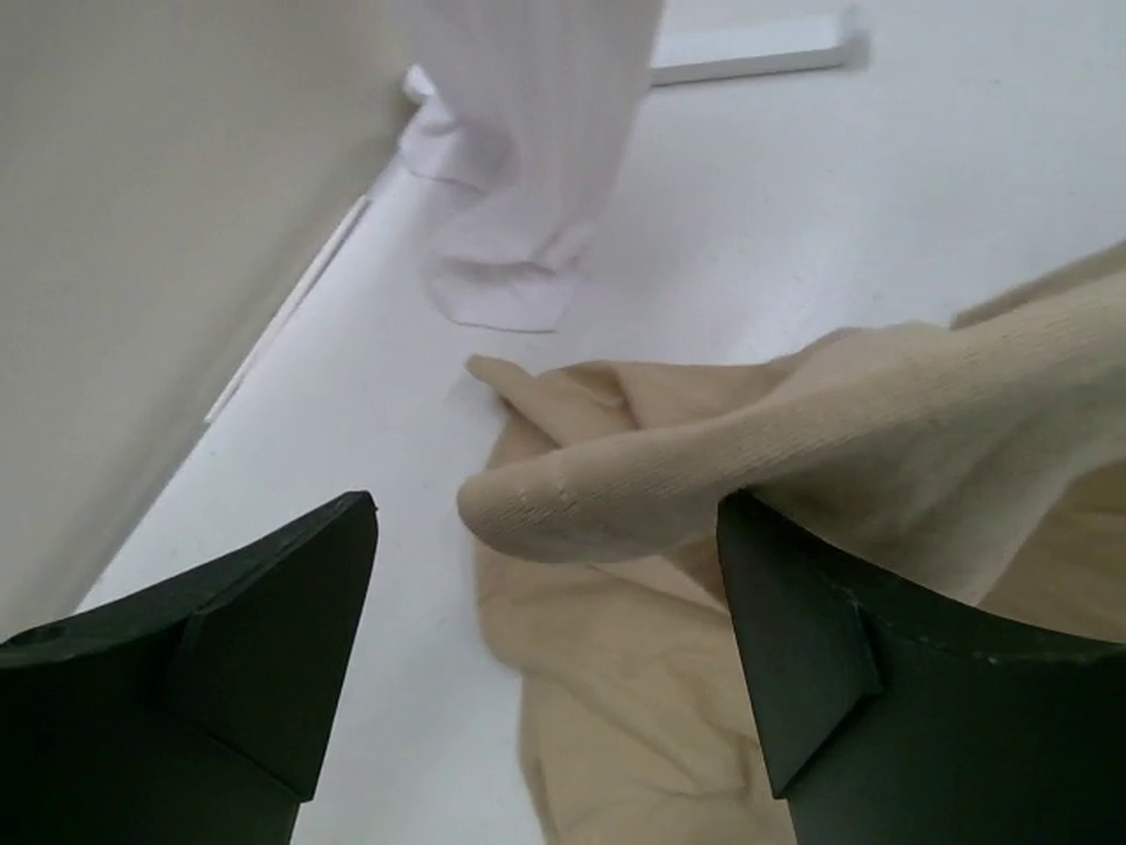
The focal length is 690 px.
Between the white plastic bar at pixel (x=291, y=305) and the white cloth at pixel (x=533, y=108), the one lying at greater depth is the white plastic bar.
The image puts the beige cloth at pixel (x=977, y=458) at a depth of 12 cm.
